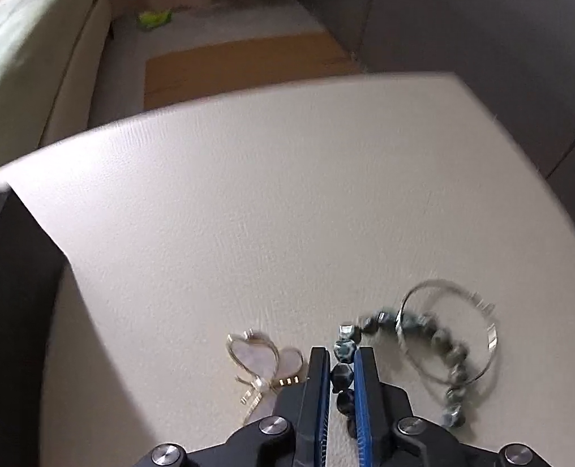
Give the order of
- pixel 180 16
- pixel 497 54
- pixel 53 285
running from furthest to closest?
pixel 180 16
pixel 497 54
pixel 53 285

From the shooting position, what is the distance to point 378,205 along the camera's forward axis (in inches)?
6.79

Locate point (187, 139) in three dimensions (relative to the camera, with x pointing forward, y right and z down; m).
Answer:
(0.196, -0.060, -0.056)

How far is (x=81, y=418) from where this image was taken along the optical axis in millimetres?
113

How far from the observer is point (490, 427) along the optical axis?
4.42 inches

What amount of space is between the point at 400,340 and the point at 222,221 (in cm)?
9.8

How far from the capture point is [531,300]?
14.4cm

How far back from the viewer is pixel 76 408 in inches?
4.54

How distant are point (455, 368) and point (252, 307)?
0.297 ft

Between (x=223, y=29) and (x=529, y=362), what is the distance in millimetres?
1387

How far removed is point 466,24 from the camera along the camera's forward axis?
557mm

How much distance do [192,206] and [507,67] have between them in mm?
627

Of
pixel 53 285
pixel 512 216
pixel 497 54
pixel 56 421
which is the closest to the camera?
pixel 56 421

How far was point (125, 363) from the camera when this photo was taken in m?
0.128

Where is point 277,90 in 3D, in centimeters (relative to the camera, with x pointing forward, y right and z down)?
(22.3, -0.9, -9.7)

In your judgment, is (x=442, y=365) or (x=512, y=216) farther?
(x=512, y=216)

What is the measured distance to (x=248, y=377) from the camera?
0.127m

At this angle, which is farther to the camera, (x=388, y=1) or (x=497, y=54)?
(x=388, y=1)

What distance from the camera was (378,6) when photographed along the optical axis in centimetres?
82.0

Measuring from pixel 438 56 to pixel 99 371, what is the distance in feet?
2.721

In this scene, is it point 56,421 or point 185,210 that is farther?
point 185,210

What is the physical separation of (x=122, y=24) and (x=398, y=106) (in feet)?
4.997

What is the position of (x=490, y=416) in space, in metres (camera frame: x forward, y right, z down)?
(0.115, 0.085, 0.077)
